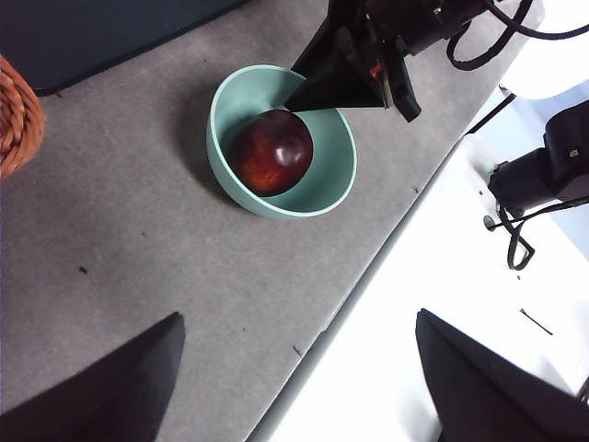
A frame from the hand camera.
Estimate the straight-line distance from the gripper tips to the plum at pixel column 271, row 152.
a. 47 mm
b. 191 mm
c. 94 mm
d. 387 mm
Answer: b
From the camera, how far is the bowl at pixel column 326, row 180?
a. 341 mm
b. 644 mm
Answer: a
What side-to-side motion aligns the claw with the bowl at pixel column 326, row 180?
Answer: Right: 19 mm.
